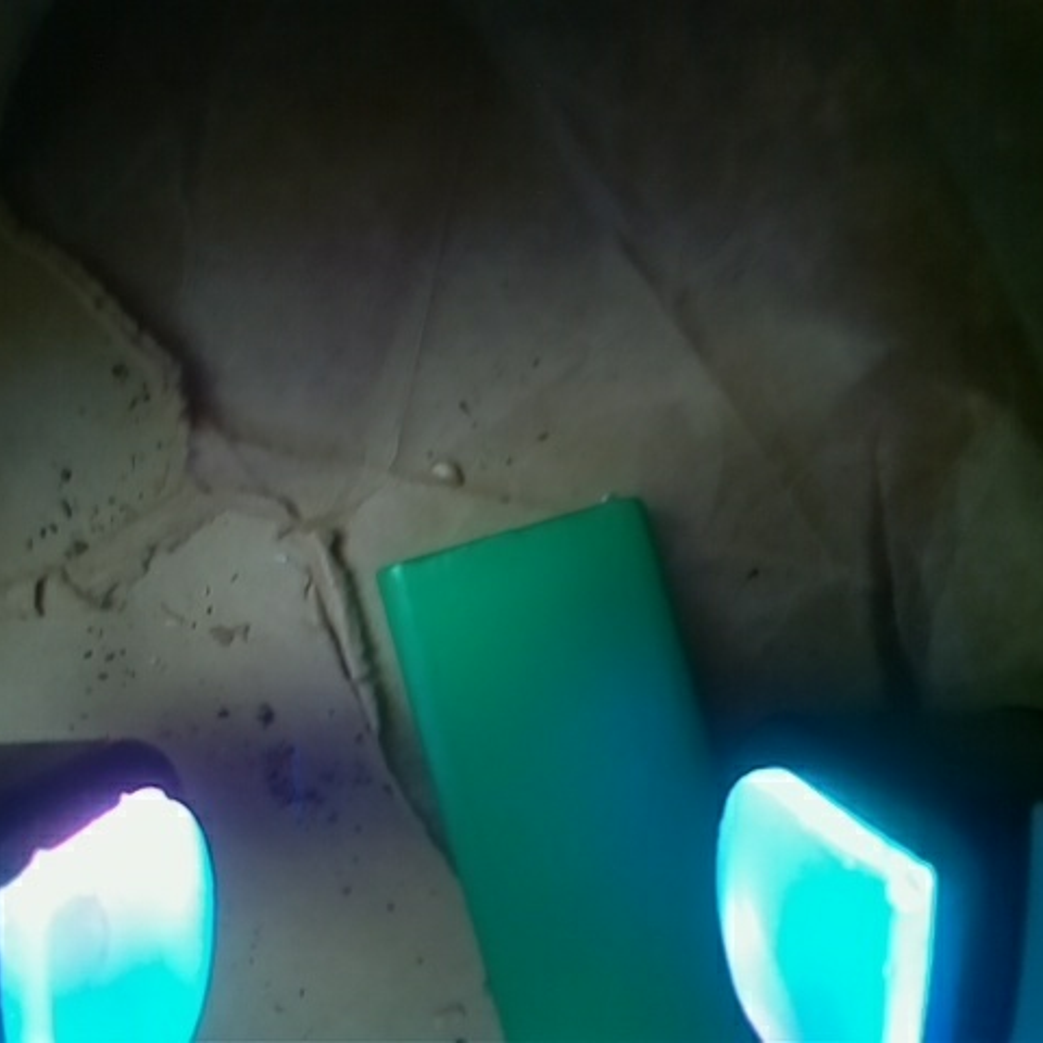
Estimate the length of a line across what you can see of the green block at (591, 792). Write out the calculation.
Physical span ~ 3.2 cm
Opposite edges: (446, 832), (710, 760)
Span in pixels = sqrt((710 - 446)**2 + (832 - 760)**2) = 274 px
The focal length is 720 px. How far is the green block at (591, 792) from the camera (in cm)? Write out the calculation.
Depth = focal length * physical span / span in pixels = 720 * 3.2 / 274 = 8.4 cm
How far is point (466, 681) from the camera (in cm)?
8.2
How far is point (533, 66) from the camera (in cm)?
9.0
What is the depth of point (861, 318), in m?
0.093
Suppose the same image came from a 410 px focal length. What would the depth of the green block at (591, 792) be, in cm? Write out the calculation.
Depth = focal length * physical span / span in pixels = 410 * 3.2 / 274 = 4.8 cm
